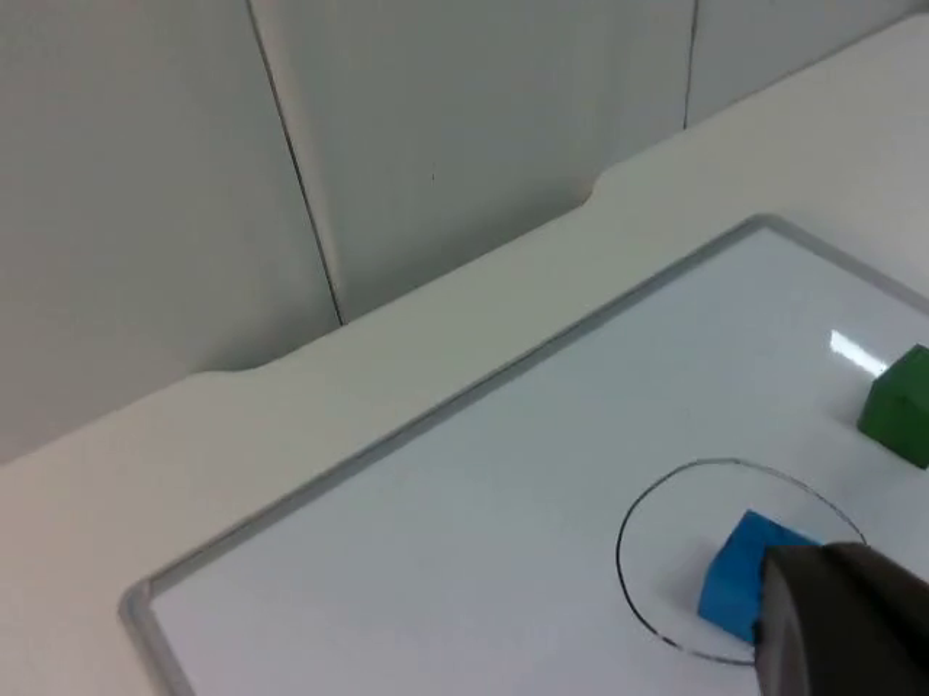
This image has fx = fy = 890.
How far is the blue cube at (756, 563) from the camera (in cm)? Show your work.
Real size ≈ 6.6 cm
Opposite edges: (717, 625), (781, 526)
Size in the image = √((781 − 717)² + (625 − 526)²) = 118 px
Distance = focal length × real size ÷ size in the image = 890 × 6.6 ÷ 118 = 49.8 cm
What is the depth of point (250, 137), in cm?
60.3
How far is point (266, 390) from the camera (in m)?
0.671
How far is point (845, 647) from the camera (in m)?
0.089
